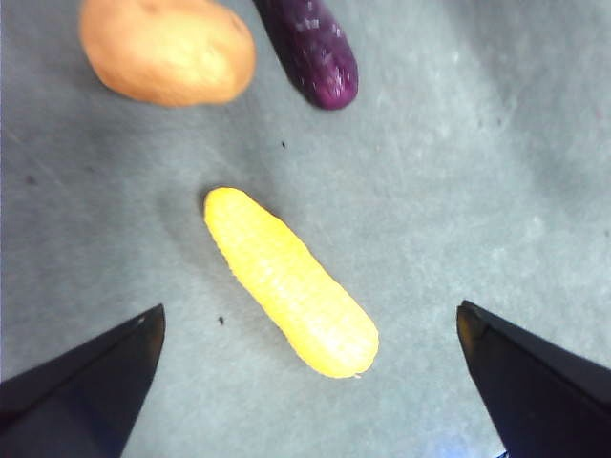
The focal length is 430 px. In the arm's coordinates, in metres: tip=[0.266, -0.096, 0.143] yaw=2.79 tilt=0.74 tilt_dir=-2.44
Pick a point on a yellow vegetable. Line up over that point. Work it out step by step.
Yellow vegetable: at (329, 331)
Spot straight below the gripper: (219, 333)
Error right in the picture ~ 0.050 m
Error up in the picture ~ -0.001 m
Picture right, in the arm's axes = (cos(yaw), sin(yaw)) = (cos(2.79), sin(2.79)) = (-0.939, 0.344)
Picture up, in the arm's axes = (-sin(yaw), cos(yaw)) = (-0.344, -0.939)
Move = error right * picture right + error up * picture up = 0.050 * (-0.939, 0.344) + (-0.001) * (-0.344, -0.939) = (-0.047, 0.018) m
New position = tip + move = (0.266, -0.096) + (-0.047, 0.018) = (0.219, -0.078) m
Distance to move = sqrt((-0.047)**2 + 0.018**2) = 0.050 m
Lined up before moving (within 0.02 m)? 0.050 >= 0.02, so no
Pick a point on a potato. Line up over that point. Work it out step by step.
Potato: at (170, 52)
Spot straight below the gripper: (219, 333)
Error right in the picture ~ -0.043 m
Error up in the picture ~ 0.132 m
Picture right, in the arm's axes = (cos(yaw), sin(yaw)) = (cos(2.79), sin(2.79)) = (-0.939, 0.344)
Picture up, in the arm's axes = (-sin(yaw), cos(yaw)) = (-0.344, -0.939)
Move = error right * picture right + error up * picture up = -0.043 * (-0.939, 0.344) + 0.132 * (-0.344, -0.939) = (-0.005, -0.139) m
New position = tip + move = (0.266, -0.096) + (-0.005, -0.139) = (0.261, -0.235) m
Distance to move = sqrt((-0.005)**2 + (-0.139)**2) = 0.139 m
Lined up before moving (within 0.02 m)? 0.139 >= 0.02, so no
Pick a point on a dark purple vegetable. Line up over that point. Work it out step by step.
Dark purple vegetable: at (306, 35)
Spot straight below the gripper: (219, 333)
Error right in the picture ~ 0.037 m
Error up in the picture ~ 0.180 m
Picture right, in the arm's axes = (cos(yaw), sin(yaw)) = (cos(2.79), sin(2.79)) = (-0.939, 0.344)
Picture up, in the arm's axes = (-sin(yaw), cos(yaw)) = (-0.344, -0.939)
Move = error right * picture right + error up * picture up = 0.037 * (-0.939, 0.344) + 0.180 * (-0.344, -0.939) = (-0.097, -0.156) m
New position = tip + move = (0.266, -0.096) + (-0.097, -0.156) = (0.169, -0.252) m
Distance to move = sqrt((-0.097)**2 + (-0.156)**2) = 0.184 m
Lined up before moving (within 0.02 m)? 0.184 >= 0.02, so no
